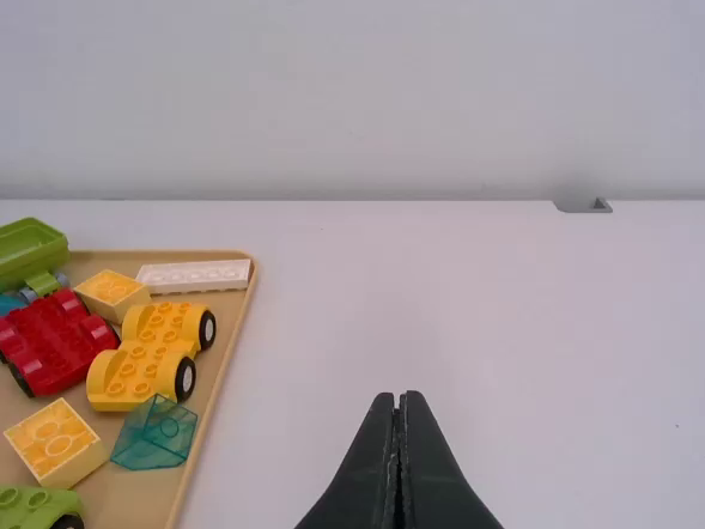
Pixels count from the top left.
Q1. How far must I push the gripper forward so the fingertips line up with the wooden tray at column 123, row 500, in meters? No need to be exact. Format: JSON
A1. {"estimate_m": 0.10}

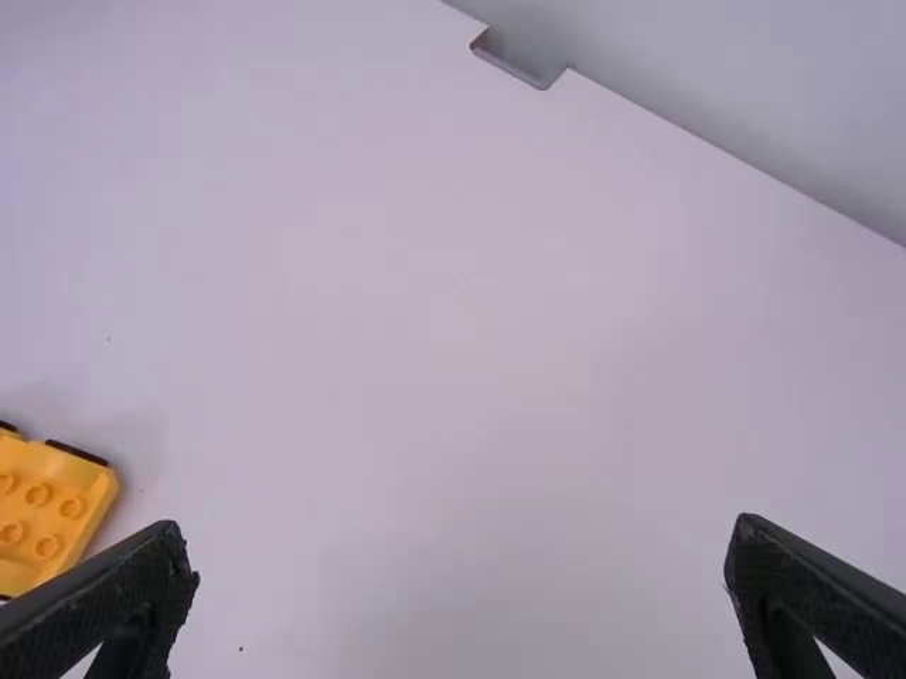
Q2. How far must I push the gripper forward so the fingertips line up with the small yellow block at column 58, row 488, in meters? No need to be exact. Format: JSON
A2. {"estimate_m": 0.11}

